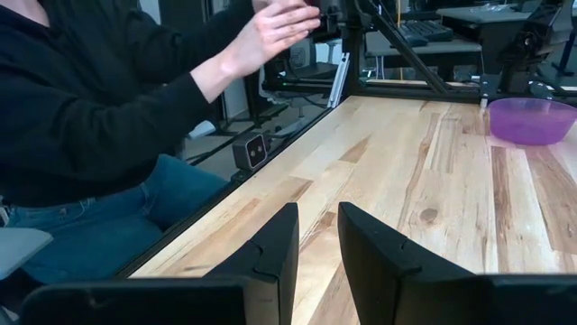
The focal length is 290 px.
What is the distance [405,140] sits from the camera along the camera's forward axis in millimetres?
531

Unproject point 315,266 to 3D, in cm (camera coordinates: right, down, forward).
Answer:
(2.4, 10.1, 28.8)

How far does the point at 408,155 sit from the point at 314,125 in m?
0.223

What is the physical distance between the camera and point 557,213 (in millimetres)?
328

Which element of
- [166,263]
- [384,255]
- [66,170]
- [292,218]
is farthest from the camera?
[66,170]

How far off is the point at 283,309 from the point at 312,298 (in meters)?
0.211

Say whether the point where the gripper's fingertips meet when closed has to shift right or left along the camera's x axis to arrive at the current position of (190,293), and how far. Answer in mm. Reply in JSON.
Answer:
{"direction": "left", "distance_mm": 23}

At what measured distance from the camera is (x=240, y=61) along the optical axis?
40.9 cm

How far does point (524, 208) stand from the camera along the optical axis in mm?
339

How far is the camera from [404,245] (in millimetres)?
71

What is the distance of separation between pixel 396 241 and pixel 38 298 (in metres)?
0.068

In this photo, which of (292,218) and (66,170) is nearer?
(292,218)

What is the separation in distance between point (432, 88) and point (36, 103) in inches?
30.62

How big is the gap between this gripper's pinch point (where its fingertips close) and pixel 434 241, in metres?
0.248

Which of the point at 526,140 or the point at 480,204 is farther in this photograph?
the point at 526,140

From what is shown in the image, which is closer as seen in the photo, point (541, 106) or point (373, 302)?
point (373, 302)

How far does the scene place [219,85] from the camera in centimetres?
41.7

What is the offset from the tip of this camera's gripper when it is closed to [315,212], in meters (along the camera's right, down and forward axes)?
(0.019, 0.042, 0.256)

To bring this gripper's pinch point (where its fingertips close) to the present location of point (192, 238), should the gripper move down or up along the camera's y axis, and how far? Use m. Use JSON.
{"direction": "down", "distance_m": 0.067}

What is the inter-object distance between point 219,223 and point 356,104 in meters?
0.511

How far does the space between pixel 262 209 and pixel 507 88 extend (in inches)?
23.52

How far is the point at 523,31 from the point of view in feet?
1.855

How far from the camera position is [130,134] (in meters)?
0.393

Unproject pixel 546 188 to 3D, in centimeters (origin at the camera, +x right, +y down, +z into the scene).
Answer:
(32.5, 3.1, 37.0)

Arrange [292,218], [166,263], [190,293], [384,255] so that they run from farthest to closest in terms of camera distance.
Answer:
[166,263]
[292,218]
[384,255]
[190,293]

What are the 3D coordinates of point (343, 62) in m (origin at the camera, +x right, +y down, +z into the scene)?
(0.139, -0.266, 0.773)

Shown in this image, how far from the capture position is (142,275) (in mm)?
291
